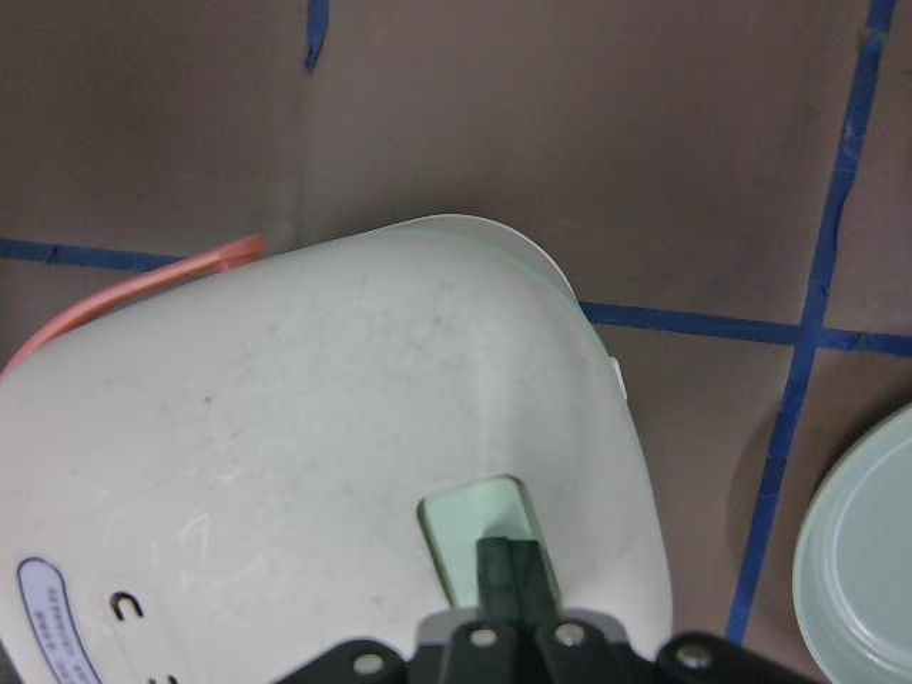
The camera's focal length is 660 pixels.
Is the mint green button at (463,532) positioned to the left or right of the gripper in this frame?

For the mint green button at (463,532), it's left.

